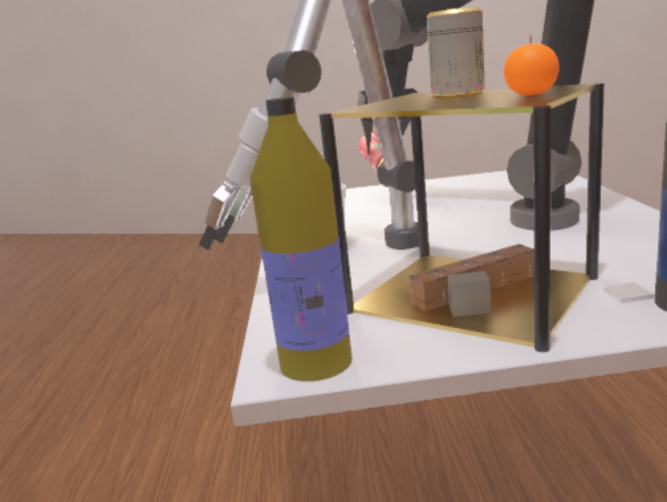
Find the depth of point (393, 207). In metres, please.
1.069
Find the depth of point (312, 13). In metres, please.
0.829
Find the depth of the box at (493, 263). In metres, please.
0.827
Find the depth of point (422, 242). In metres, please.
1.000
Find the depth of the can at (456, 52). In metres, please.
0.762
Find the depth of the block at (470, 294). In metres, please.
0.762
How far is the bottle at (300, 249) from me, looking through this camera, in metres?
0.624
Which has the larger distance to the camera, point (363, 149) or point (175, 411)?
point (175, 411)
